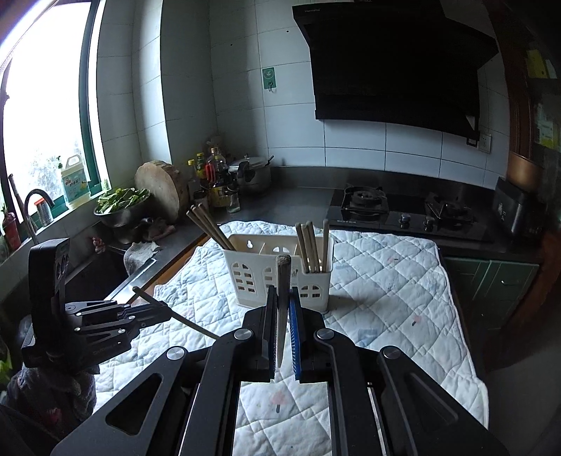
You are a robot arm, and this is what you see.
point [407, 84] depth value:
0.672 m
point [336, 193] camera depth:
1.035 m
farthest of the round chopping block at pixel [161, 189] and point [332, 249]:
The round chopping block at pixel [161, 189]
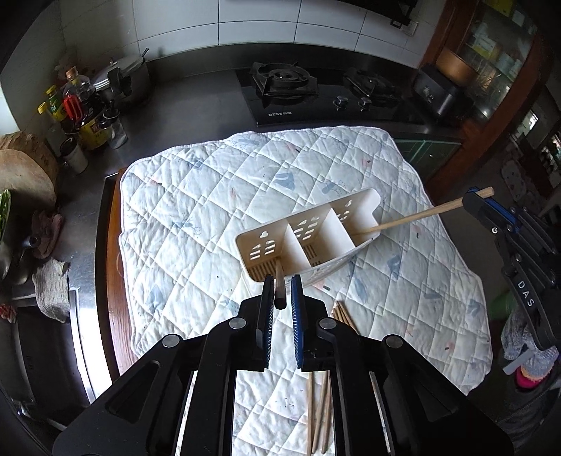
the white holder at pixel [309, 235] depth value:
0.309 m
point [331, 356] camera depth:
0.064 m
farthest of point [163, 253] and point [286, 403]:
Point [163, 253]
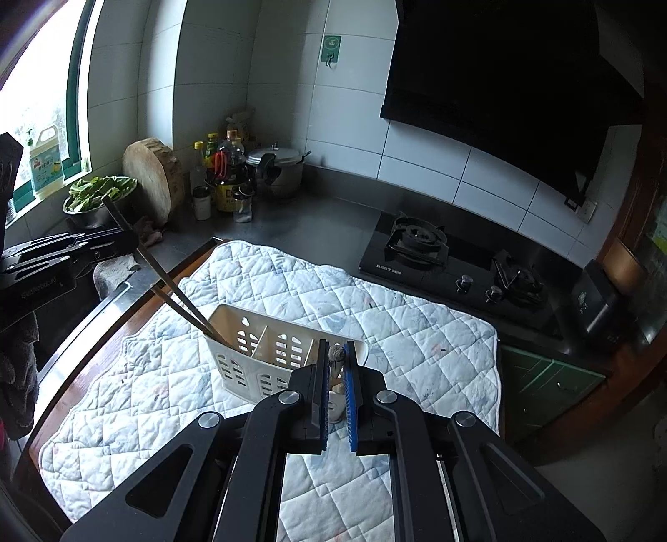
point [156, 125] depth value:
0.626 m
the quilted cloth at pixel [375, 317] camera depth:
0.522 m
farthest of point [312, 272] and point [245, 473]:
Point [312, 272]
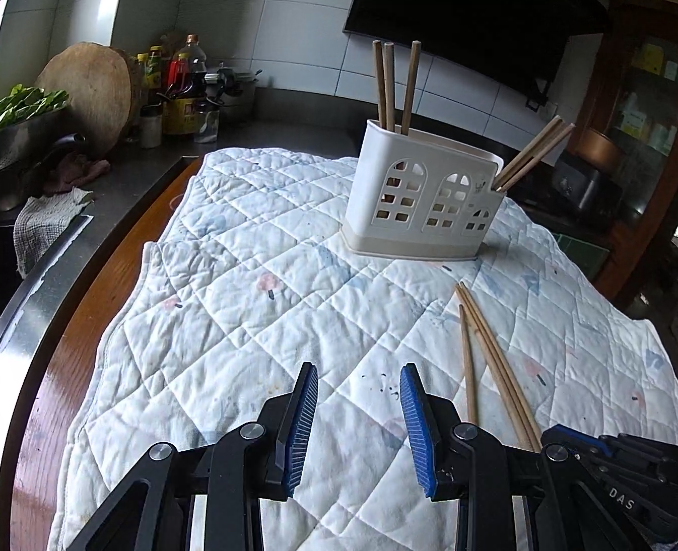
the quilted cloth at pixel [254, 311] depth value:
0.253 m
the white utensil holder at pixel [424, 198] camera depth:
0.318 m
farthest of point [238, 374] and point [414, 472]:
Point [238, 374]
